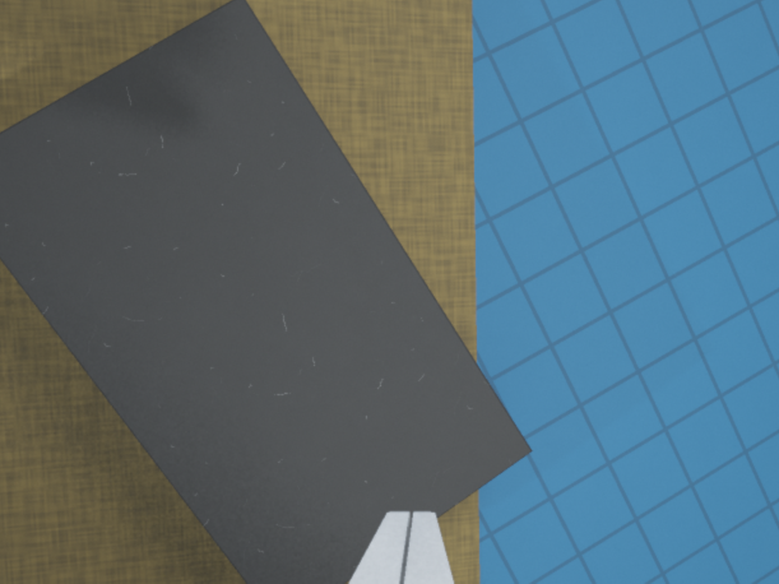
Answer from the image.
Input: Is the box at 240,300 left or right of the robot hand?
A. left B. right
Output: A
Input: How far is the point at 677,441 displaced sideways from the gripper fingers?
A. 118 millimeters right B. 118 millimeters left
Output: A
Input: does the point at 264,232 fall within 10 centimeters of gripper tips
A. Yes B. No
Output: B
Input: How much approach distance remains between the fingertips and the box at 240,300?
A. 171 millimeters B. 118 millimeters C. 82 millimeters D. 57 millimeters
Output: A
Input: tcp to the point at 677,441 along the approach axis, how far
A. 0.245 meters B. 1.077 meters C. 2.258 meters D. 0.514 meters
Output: A
